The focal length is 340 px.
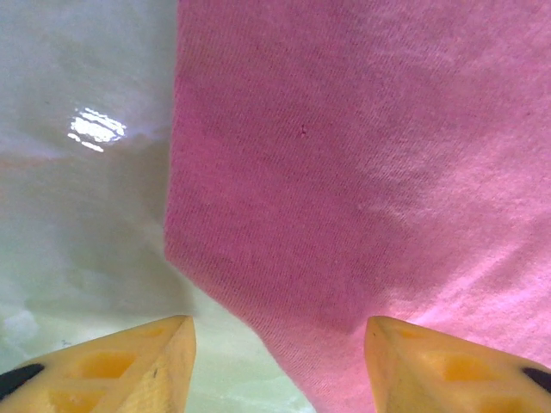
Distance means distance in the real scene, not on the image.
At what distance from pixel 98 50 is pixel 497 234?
113mm

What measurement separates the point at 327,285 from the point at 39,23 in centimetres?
9.0

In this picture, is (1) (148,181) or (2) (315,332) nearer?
(1) (148,181)

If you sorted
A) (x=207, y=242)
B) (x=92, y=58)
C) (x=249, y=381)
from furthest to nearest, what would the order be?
(x=249, y=381)
(x=207, y=242)
(x=92, y=58)

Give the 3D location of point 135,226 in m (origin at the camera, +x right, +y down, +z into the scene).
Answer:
(-0.035, 0.005, 0.083)

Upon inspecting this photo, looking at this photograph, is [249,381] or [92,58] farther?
[249,381]

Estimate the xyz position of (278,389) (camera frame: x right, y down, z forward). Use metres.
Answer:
(0.001, 0.066, 0.120)

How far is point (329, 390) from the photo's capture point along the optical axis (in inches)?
4.73

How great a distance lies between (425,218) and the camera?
3.68 inches

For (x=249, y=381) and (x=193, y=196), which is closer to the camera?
(x=193, y=196)

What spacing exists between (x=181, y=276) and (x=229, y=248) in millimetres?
17

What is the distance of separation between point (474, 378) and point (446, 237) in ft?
0.130

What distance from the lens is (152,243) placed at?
8.6 cm

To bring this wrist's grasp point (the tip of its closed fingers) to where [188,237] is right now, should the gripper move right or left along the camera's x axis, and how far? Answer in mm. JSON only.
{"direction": "left", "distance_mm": 23}

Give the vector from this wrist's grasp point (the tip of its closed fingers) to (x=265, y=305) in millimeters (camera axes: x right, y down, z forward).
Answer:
(-4, -2, 1)

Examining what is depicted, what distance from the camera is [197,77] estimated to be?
70mm

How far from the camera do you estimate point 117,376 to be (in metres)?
0.073

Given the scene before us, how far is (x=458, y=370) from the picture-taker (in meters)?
0.072

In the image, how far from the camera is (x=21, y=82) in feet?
0.216

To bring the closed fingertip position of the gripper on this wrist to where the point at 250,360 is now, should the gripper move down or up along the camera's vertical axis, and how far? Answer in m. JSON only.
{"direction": "down", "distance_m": 0.021}

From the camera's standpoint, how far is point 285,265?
0.093 meters

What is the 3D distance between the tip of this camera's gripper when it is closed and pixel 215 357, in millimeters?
31

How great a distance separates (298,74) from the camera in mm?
72

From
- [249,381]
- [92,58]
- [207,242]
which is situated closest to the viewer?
[92,58]

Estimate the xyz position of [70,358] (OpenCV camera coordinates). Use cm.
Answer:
(-4.1, 3.1, 6.8)

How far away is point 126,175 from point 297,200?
41mm
